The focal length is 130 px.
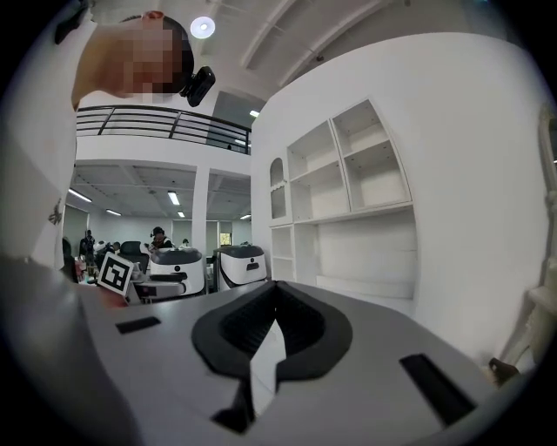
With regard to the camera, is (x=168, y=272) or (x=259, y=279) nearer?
(x=168, y=272)

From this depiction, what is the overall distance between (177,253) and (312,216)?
4.119ft

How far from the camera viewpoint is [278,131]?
1.645m

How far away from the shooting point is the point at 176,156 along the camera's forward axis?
165.8 cm

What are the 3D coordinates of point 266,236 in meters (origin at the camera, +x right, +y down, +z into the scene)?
(-0.155, 0.243, 1.747)

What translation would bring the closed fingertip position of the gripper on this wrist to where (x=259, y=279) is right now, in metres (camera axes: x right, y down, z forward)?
(-0.212, 0.664, 1.354)

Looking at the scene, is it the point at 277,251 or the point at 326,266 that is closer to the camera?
the point at 326,266

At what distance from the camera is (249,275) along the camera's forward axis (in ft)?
4.510

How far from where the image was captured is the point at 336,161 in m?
0.690

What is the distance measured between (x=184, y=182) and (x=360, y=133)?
3.443 metres

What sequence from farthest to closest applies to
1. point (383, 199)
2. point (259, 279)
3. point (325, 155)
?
point (259, 279), point (325, 155), point (383, 199)

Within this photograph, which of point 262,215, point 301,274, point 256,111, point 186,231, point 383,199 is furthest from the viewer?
point 186,231

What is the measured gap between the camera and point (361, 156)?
2.023 feet

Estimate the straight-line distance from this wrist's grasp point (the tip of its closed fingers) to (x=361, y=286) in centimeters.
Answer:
91.5

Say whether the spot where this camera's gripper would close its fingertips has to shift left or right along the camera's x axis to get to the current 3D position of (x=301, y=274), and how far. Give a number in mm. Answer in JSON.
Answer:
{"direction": "right", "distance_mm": 174}

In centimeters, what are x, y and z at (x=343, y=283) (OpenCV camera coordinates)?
(46.2, 46.4, 82.4)

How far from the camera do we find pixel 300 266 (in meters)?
0.898

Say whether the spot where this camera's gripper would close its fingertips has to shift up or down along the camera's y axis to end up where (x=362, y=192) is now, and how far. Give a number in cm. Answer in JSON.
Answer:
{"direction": "up", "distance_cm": 22.5}

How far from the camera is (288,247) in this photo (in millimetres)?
1192

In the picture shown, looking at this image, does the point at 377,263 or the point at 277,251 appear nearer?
the point at 377,263

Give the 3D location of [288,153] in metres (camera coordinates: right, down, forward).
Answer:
(0.082, -0.520, 0.994)

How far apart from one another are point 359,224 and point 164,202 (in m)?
5.196

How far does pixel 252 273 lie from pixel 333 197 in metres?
1.159

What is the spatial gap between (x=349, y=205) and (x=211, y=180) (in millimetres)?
2762

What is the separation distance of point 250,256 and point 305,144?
4.126 ft

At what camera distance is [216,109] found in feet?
10.097

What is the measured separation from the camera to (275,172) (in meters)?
1.098
